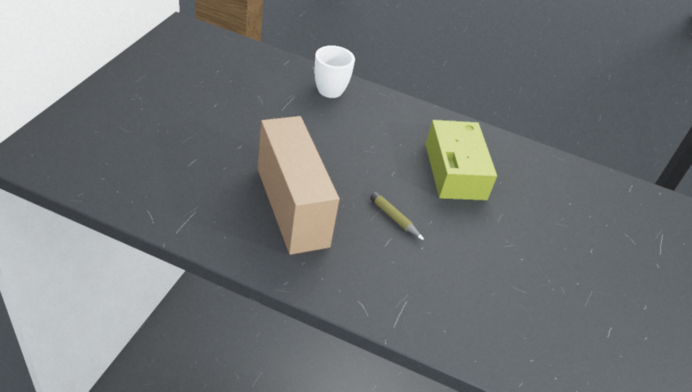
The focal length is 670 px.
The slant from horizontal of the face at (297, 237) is 90°.
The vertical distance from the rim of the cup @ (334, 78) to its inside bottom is 2.8 inches.
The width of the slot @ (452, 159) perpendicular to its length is 0.6 inches.
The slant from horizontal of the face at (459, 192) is 90°.
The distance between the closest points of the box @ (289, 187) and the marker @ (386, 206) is 3.8 inches.
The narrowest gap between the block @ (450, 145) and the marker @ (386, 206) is 3.5 inches.
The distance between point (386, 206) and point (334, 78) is 11.7 inches.
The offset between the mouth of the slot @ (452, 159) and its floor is 0.5 inches.
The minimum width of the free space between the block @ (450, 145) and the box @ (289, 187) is 8.5 inches.
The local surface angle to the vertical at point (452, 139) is 89°.
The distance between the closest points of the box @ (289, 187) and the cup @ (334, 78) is 7.7 inches.
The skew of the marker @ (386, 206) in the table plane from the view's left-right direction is 49°.
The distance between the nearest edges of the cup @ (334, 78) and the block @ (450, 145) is 7.3 inches.
